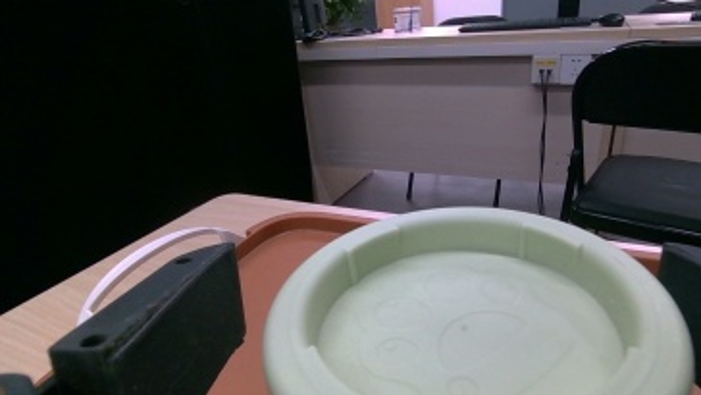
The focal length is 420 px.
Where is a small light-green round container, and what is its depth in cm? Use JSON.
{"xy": [478, 338], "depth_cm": 7.2}
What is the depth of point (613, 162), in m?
1.122
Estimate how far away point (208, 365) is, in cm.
7.6
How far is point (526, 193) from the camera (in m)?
1.770
